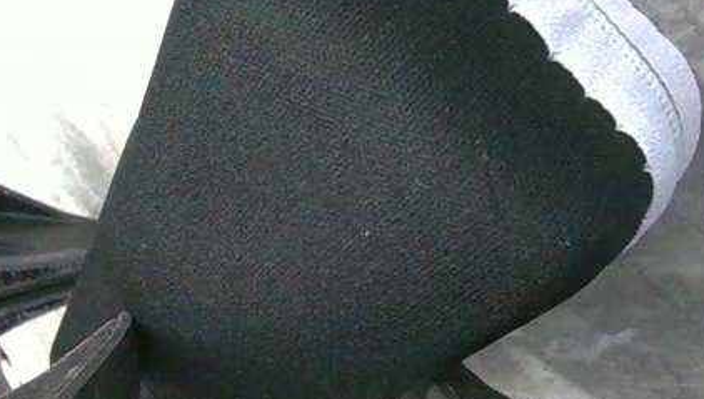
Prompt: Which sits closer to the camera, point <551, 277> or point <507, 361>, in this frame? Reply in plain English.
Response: The nearer to the camera, of point <551, 277> and point <507, 361>, is point <551, 277>.

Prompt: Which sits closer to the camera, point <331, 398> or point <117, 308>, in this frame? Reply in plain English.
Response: The nearer to the camera, of point <331, 398> and point <117, 308>, is point <331, 398>.

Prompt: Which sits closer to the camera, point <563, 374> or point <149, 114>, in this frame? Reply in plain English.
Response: The nearer to the camera, of point <563, 374> and point <149, 114>, is point <149, 114>.

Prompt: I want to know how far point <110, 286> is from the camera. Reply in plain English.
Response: The camera sees point <110, 286> at a depth of 14.2 centimeters.

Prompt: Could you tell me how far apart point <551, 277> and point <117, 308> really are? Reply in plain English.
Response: The segment joining point <551, 277> and point <117, 308> has a length of 8.8 centimeters.

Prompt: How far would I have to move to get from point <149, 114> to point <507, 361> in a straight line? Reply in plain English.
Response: Measured in 3D, the distance from point <149, 114> to point <507, 361> is 9.3 centimeters.

